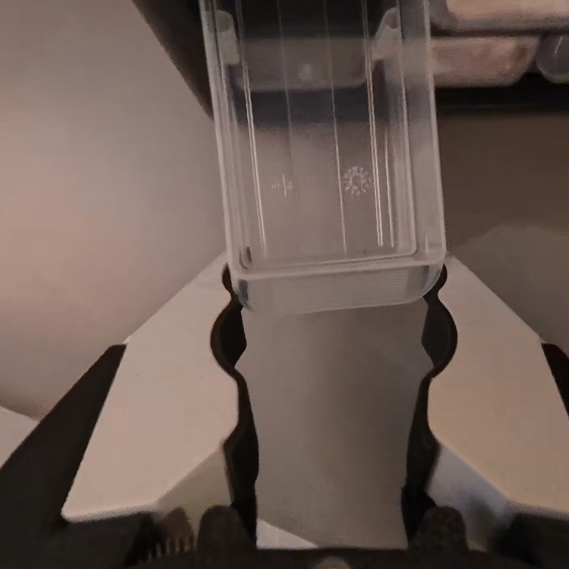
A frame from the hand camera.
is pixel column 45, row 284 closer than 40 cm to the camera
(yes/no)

yes

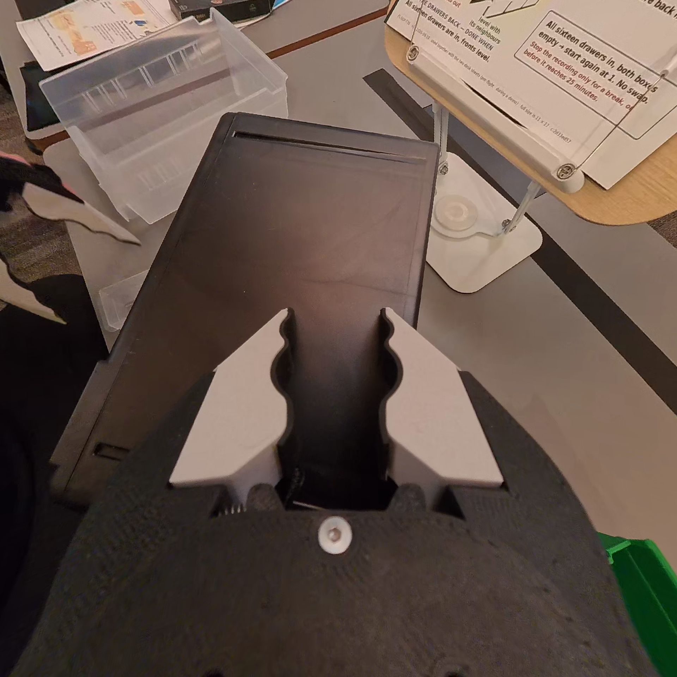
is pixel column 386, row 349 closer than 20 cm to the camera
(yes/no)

yes

